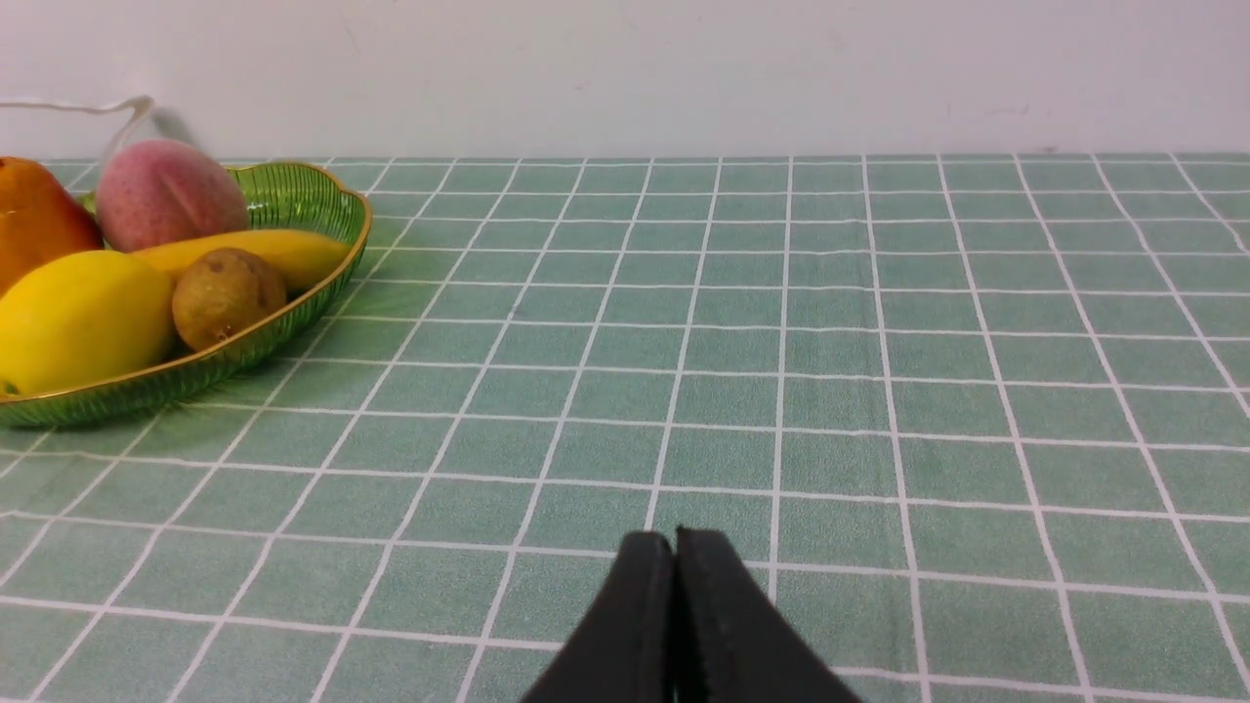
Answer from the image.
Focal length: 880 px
Looking through the camera, the olive-brown kiwi-like fruit located at (228, 297) is about 42.0 cm away.
The span of the olive-brown kiwi-like fruit located at (228, 297) from edge to edge is 5.2 cm.
Relative to the camera, the green gold-rimmed plate located at (292, 191) sits at a depth of 55.7 cm.
